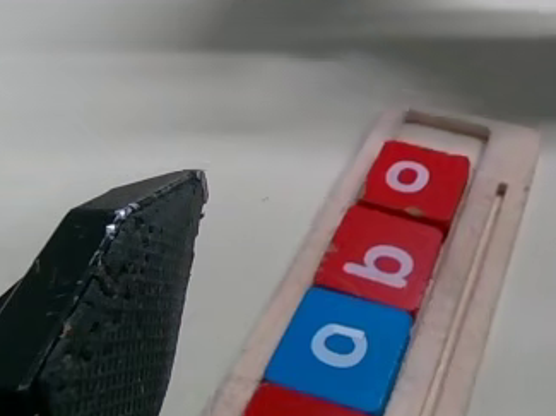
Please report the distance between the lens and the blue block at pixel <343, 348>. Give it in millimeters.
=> The blue block at pixel <343, 348> sits about 176 millimeters away.
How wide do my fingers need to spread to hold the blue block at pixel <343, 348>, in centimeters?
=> Roughly 3.2 centimeters.
